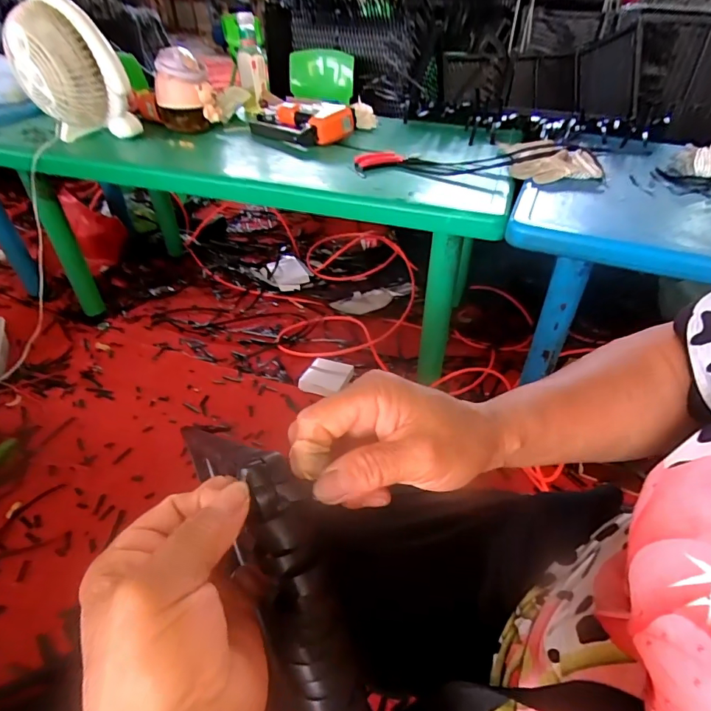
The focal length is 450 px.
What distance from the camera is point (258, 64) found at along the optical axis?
1.174 m

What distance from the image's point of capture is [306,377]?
113.1 centimetres

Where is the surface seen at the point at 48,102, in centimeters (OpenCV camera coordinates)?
(-63.3, -51.5, 99.9)

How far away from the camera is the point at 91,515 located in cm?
86.6

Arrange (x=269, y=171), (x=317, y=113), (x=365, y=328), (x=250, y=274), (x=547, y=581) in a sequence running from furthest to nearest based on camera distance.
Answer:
(x=250, y=274), (x=365, y=328), (x=317, y=113), (x=269, y=171), (x=547, y=581)

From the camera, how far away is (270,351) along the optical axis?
1260 millimetres

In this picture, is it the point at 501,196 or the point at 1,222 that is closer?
the point at 501,196

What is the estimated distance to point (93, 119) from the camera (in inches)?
40.95

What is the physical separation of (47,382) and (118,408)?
23.1 centimetres

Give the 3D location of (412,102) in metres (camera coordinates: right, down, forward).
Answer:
(0.146, -0.640, 1.226)

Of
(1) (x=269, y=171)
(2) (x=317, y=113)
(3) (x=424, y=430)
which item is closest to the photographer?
(3) (x=424, y=430)

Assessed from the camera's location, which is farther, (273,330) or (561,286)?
(273,330)

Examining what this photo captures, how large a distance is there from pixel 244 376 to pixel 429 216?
63.8 cm

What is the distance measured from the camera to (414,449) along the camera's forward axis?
0.204m

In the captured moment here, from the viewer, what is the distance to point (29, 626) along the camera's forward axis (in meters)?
0.712

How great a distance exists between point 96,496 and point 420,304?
1.040m

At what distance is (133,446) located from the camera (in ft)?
3.345

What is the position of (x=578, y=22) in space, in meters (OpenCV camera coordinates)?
(0.989, -1.461, 2.152)

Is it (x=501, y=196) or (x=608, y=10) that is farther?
(x=608, y=10)

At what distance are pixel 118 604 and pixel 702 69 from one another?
2.614m

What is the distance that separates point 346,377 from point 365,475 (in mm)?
976

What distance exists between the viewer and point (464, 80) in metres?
1.925

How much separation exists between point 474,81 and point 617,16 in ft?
1.861
